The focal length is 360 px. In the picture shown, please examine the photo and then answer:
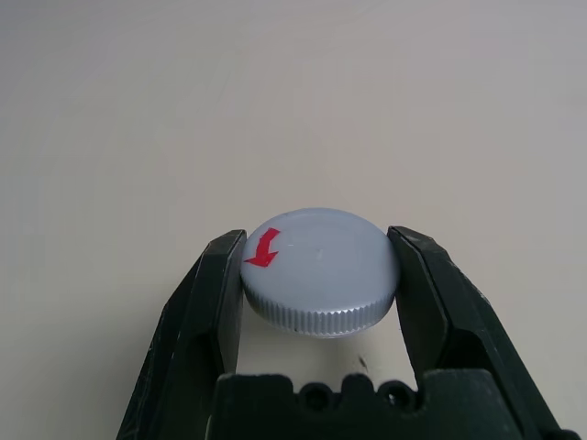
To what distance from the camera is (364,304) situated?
3.79 inches

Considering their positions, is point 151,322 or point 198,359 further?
point 151,322

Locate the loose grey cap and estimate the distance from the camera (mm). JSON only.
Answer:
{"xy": [319, 267], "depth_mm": 106}

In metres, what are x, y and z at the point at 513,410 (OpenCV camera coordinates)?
(0.038, 0.032, 0.061)

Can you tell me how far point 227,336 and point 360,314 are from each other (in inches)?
1.39

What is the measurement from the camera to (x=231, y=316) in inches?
3.62

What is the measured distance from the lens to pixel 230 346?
0.090m

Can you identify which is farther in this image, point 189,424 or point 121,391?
point 121,391

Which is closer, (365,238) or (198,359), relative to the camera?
(198,359)

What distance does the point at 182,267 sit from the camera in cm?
18.6

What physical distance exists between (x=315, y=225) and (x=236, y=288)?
34mm

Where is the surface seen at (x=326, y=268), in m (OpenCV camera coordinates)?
(0.011, 0.014, 0.105)

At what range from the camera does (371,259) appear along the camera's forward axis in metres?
0.109

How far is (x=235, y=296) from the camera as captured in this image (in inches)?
3.90

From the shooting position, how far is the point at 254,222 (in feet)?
0.652

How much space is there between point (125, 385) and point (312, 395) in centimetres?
12.7

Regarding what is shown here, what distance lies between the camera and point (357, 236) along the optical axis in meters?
0.116

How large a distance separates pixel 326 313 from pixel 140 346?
0.111m
